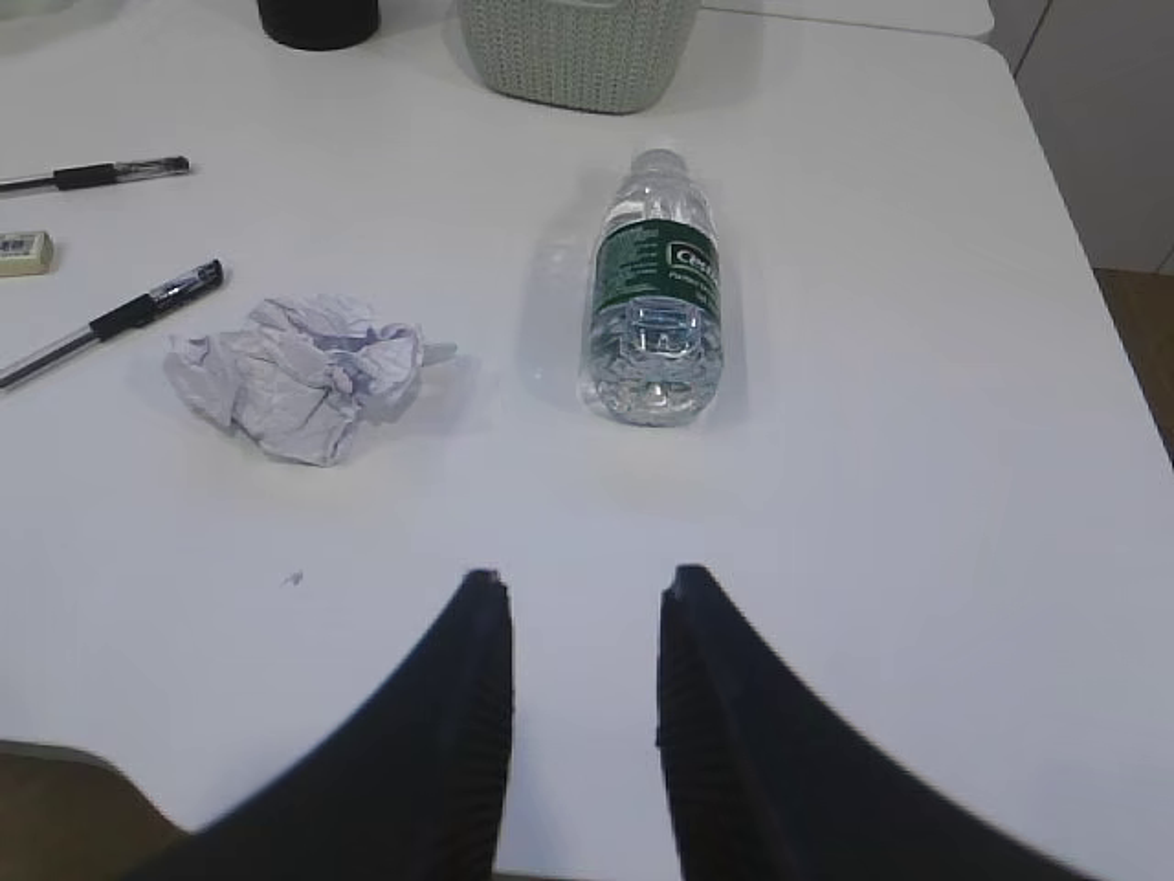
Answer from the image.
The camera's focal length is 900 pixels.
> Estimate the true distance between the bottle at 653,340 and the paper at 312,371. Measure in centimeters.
14.2 centimeters
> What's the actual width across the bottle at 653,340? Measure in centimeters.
5.7 centimeters
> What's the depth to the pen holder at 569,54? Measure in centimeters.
54.0 centimeters
